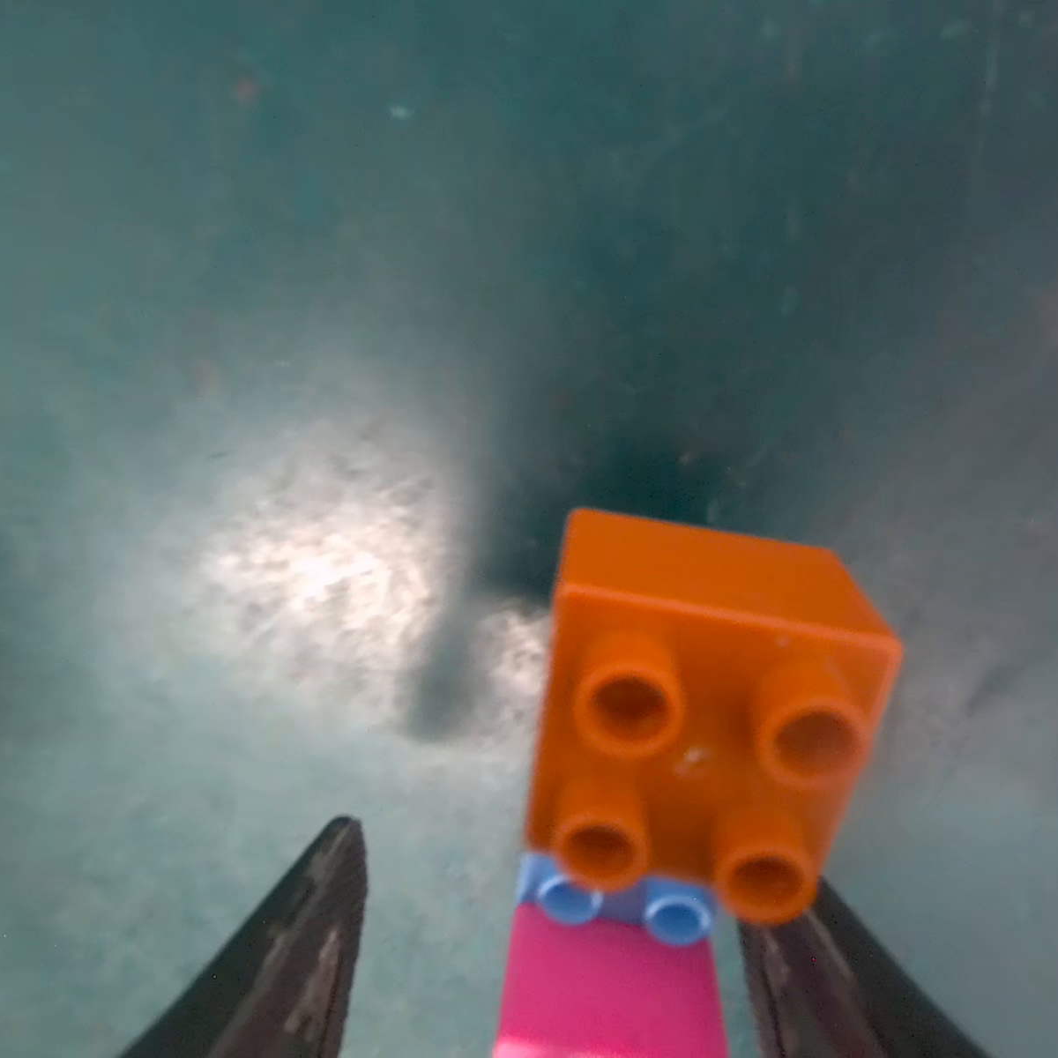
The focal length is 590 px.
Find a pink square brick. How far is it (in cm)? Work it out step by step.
Position in the image: (605, 994)
Edge pixels: (505, 981), (715, 981)
Size in pixels = 715 - 505 = 210 px
Actual size ≈ 2.7 cm
Depth = focal length * actual size / size in pixels = 590 * 2.7 / 210 = 7.6 cm
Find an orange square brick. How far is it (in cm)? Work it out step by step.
Position in the image: (728, 655)
Edge pixels: (545, 695), (870, 749)
Size in pixels = sqrt((870 - 545)^2 + (749 - 695)^2) = 329 px
Actual size ≈ 2.9 cm
Depth = focal length * actual size / size in pixels = 590 * 2.9 / 329 = 5.2 cm
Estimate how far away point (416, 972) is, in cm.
13.8
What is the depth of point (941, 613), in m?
0.094
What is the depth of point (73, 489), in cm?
10.4
